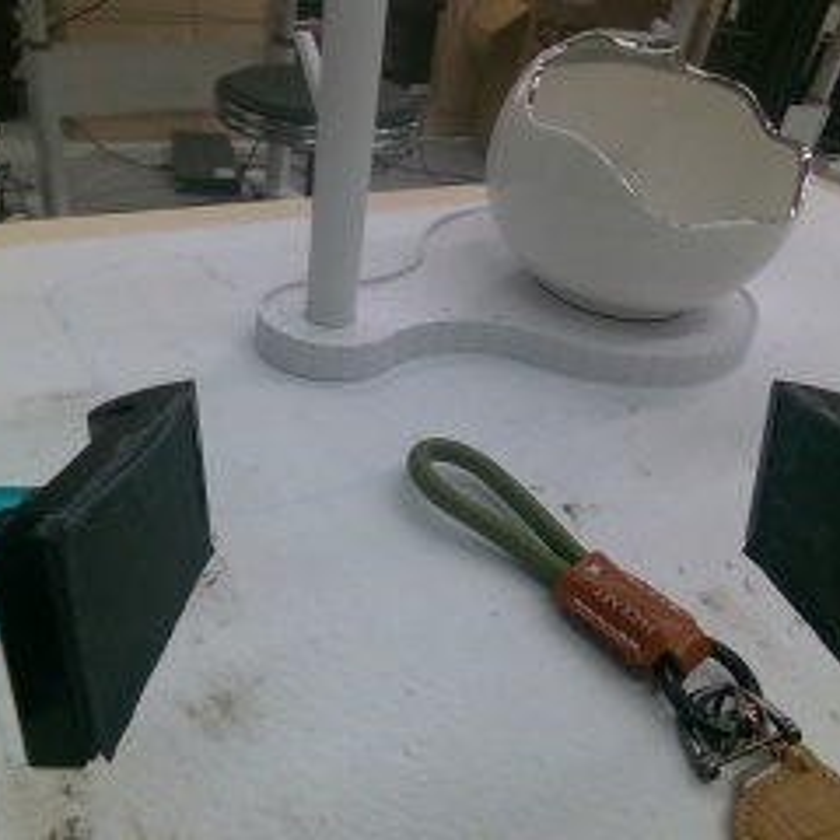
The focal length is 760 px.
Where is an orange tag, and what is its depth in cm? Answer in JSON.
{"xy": [610, 603], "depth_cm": 20.0}
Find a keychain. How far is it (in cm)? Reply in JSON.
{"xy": [796, 803], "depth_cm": 16.6}
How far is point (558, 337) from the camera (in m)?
0.32
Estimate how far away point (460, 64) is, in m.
2.69
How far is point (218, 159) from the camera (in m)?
2.17
